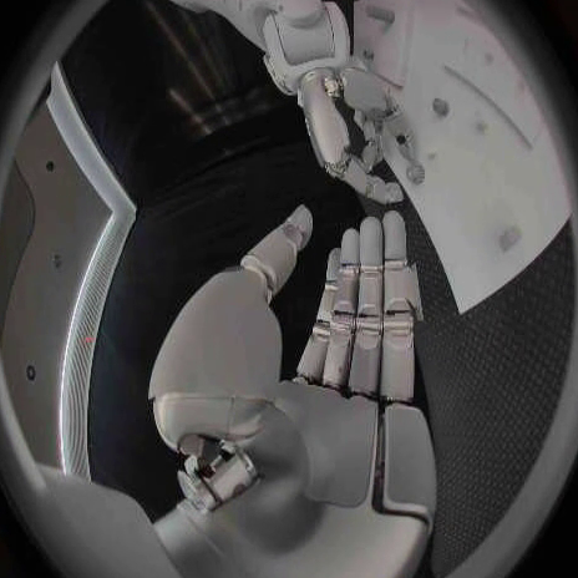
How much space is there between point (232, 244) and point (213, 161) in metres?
0.816

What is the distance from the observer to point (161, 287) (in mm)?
894

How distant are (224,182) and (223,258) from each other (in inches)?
24.31

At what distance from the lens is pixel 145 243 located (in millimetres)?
1104

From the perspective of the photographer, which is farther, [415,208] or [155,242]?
[155,242]

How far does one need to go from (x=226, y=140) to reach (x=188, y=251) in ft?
2.549

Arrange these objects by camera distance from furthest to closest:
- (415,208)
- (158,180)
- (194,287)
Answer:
(158,180)
(194,287)
(415,208)

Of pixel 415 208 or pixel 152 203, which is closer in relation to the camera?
pixel 415 208

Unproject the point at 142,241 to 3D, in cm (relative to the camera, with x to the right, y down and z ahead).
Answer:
(-128.5, -33.1, 112.9)

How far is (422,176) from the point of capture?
6.62 inches

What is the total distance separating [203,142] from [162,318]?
3.597ft

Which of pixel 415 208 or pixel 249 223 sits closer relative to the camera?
pixel 415 208

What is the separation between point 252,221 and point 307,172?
1.552 ft

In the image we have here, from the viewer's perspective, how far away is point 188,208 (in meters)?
1.132

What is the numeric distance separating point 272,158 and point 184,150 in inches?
28.94

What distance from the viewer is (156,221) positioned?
1.185m

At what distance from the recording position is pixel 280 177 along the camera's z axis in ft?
3.493

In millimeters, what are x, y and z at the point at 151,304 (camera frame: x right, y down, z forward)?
(-870, 83, 859)

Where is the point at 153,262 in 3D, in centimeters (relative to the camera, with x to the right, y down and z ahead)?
(-98.3, -15.2, 99.3)

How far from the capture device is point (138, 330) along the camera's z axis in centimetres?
80.8

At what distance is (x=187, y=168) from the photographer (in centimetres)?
118.9

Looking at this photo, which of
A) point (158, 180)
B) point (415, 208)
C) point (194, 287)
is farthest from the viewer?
point (158, 180)

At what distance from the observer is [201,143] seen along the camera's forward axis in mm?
1053
